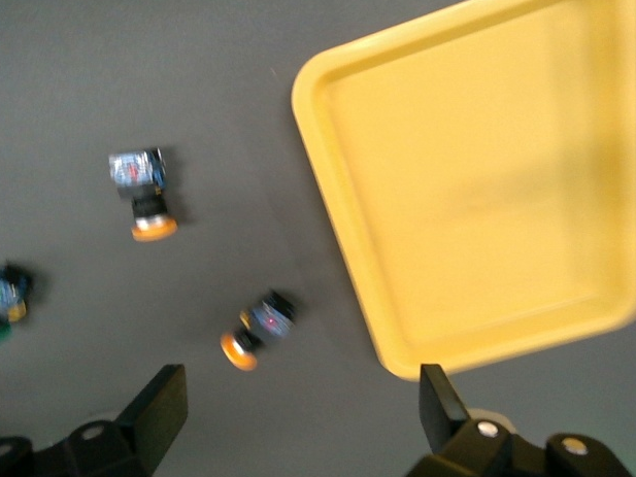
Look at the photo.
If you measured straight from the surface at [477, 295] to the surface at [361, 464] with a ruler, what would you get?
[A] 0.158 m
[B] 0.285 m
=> B
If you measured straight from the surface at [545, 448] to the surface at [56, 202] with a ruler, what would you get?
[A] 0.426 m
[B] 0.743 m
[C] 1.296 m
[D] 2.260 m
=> A
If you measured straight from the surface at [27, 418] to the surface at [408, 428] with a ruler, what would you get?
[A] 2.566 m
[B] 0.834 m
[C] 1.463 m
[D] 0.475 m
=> D
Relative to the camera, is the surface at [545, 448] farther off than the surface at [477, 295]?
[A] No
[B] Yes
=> A
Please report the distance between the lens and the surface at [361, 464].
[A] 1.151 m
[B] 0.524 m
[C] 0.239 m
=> B
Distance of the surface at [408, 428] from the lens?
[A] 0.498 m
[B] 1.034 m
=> A
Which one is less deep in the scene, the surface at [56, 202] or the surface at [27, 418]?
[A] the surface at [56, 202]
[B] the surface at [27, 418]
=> A
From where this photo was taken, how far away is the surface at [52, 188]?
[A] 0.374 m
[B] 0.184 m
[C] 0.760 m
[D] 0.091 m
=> A
